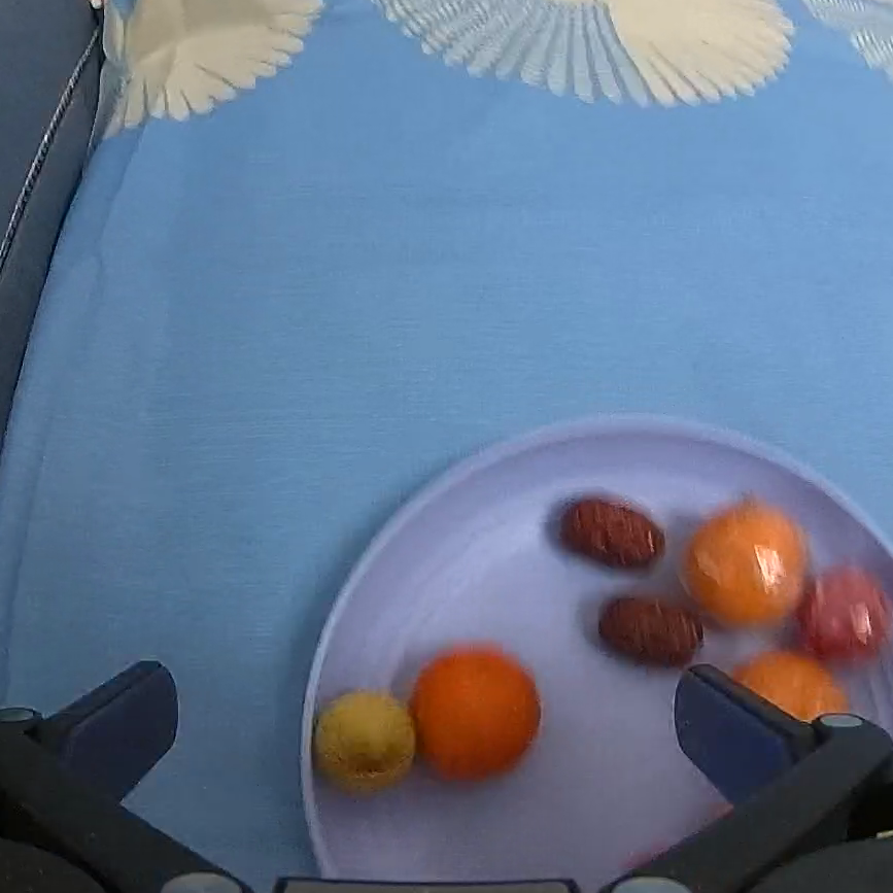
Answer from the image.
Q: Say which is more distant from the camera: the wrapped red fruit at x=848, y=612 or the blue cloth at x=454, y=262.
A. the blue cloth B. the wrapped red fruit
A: A
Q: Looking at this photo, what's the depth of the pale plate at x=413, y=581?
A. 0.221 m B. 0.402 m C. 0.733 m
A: A
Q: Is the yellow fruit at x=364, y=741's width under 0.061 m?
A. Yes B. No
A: A
